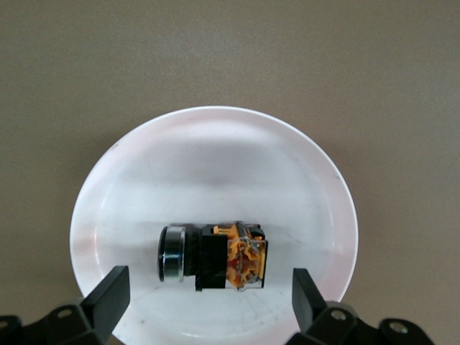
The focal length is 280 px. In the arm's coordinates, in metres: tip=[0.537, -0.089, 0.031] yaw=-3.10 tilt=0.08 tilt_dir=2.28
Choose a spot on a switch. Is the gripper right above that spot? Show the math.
Switch: at (213, 256)
Where the gripper would land: (213, 269)
Error right in the picture ≈ 0.000 m
Error up in the picture ≈ 0.008 m
Picture right, in the arm's axes = (cos(yaw), sin(yaw)) = (cos(-3.10), sin(-3.10)) = (-0.999, -0.042)
Picture up, in the arm's axes = (-sin(yaw), cos(yaw)) = (0.042, -0.999)
Move = error right · picture right + error up · picture up = 0.000 · (-0.999, -0.042) + 0.008 · (0.042, -0.999) = (0.000, -0.008) m
Target = tip + move = (0.537, -0.089) + (0.000, -0.008) = (0.537, -0.097) m
Length of the move = √(0.000² + (-0.008)²) = 0.008 m
Lined up (within 0.02 m)? 0.008 < 0.02, so yes
